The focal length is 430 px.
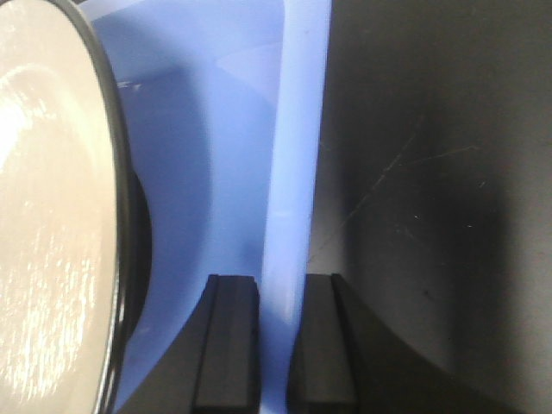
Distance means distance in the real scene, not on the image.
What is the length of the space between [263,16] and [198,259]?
0.339ft

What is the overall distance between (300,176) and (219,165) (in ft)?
0.299

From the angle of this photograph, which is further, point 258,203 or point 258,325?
point 258,203

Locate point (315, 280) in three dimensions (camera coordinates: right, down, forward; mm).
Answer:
(9, 21, 101)

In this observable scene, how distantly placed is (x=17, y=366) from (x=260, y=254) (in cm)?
10.3

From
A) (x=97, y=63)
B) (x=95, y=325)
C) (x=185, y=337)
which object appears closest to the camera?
(x=185, y=337)

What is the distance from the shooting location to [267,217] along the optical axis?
105 mm

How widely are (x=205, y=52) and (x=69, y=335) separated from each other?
0.122 metres

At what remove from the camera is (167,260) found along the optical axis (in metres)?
0.196

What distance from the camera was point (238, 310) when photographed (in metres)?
0.091

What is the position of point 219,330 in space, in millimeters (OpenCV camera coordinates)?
(-11, 27, 85)

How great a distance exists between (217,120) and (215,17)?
4.5 centimetres

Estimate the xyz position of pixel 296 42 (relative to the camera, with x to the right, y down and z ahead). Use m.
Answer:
(0.005, -0.038, 0.109)

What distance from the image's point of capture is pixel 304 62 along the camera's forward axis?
0.108 meters

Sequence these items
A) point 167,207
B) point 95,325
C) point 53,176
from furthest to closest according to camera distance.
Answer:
1. point 167,207
2. point 53,176
3. point 95,325

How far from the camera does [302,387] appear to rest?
2.92 inches

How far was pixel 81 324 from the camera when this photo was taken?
148 mm

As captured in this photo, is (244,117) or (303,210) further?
(244,117)

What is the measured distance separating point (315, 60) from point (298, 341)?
67mm

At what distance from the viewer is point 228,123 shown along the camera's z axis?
0.618 feet

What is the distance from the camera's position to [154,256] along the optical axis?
19.9cm

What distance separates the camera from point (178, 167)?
0.652 ft
